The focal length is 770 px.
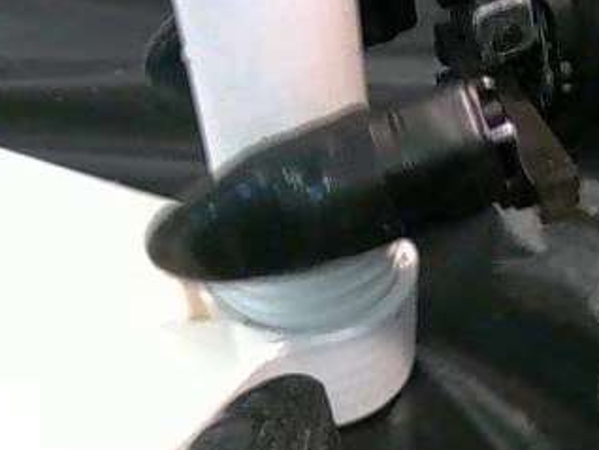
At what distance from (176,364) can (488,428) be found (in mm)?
74

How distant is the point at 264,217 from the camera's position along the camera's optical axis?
137 mm

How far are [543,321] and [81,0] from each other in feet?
0.973

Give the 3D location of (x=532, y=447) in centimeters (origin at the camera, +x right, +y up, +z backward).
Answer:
(5.4, -5.1, -16.7)

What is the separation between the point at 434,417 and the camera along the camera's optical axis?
0.181 m

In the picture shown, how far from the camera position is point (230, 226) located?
14.0 cm

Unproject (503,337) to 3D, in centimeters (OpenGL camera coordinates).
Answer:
(5.5, -3.0, -19.7)

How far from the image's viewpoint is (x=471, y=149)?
0.136 meters

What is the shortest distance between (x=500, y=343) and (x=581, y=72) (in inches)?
3.06

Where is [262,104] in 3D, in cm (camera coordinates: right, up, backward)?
(-0.6, 2.2, -14.5)

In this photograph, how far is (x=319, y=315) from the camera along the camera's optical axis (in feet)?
0.520

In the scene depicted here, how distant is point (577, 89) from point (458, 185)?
1.49 inches

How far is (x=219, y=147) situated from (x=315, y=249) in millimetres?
30

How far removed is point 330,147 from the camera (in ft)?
0.449

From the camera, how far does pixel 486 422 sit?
0.577 feet

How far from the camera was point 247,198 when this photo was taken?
0.138 meters

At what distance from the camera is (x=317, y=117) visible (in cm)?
14.6

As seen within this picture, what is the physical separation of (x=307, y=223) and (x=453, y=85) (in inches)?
1.48
